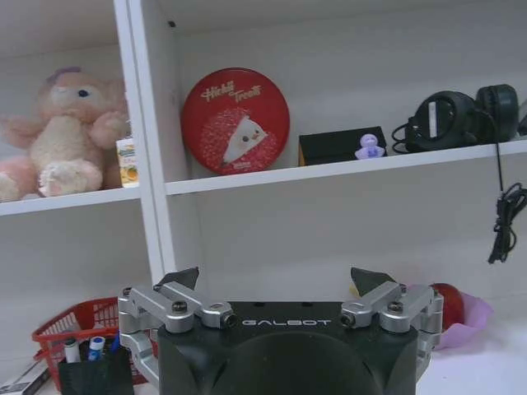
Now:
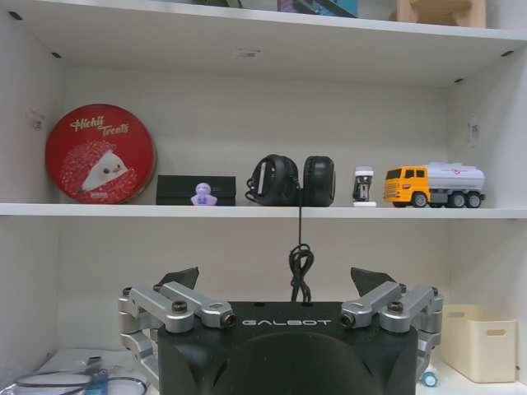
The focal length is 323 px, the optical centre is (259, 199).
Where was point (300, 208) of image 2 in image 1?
[496, 145]
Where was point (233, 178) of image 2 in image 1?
[378, 128]
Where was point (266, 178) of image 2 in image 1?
[441, 119]
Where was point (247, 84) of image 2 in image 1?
[367, 23]
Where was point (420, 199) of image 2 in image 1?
out of view
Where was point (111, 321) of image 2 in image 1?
[261, 292]
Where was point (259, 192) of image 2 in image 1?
[433, 135]
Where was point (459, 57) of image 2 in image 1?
out of view
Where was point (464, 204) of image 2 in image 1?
out of view
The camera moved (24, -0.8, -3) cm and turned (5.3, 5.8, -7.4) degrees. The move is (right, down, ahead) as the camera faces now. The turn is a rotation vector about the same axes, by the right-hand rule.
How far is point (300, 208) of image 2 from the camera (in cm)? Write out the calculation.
Same point in image 1: (496, 145)
Lens distortion: small
Corrected for the turn = (496, 145) rotated by (-5.3, -5.8, 7.4) degrees = (450, 204)
Disparity in x = 450 - 300 = 150 px
Pixels from centre = 450 - 259 = 191 px
Depth = (focal length * move right - pixels from centre * move ahead) / disparity = (323 * 24 - 191 * (-3)) / 150 = (7752 - (-573)) / 150 = 8325 / 150 = 55.5 cm
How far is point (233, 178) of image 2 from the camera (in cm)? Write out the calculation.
Same point in image 1: (378, 128)
Lens distortion: small
Corrected for the turn = (378, 128) rotated by (-5.3, -5.8, 7.4) degrees = (347, 174)
Disparity in x = 347 - 233 = 114 px
Pixels from centre = 347 - 259 = 88 px
Depth = (focal length * move right - pixels from centre * move ahead) / disparity = (323 * 24 - 88 * (-3)) / 114 = (7752 - (-264)) / 114 = 8016 / 114 = 70.3 cm
